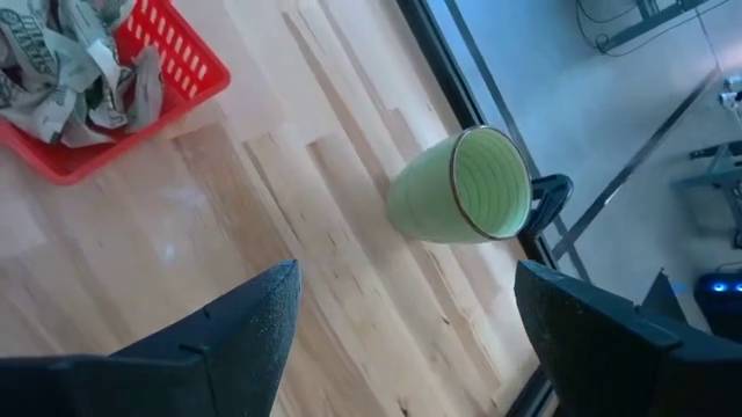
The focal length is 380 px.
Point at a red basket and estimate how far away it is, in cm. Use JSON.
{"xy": [155, 27], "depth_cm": 24.0}
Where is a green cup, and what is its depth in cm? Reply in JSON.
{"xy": [493, 190], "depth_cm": 32.8}
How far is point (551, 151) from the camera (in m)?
2.102
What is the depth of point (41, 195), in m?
0.221
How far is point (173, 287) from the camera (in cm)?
24.9
